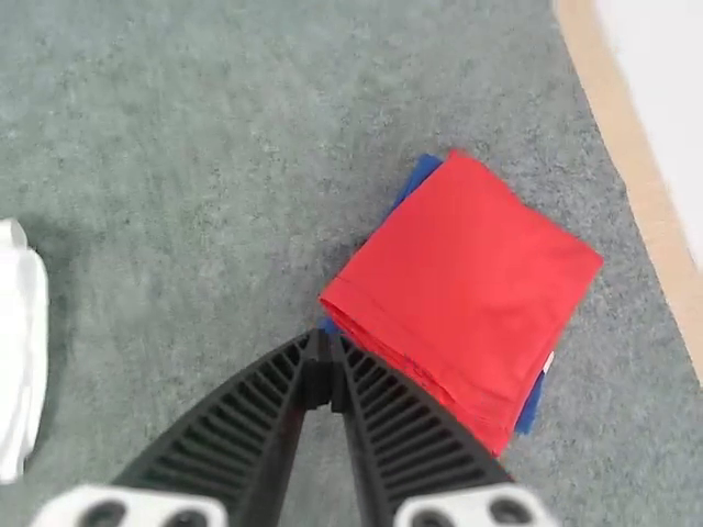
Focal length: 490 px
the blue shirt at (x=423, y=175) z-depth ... 37.8 centimeters
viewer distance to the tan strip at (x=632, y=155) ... 46.0 centimeters
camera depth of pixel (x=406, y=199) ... 34.9 centimeters
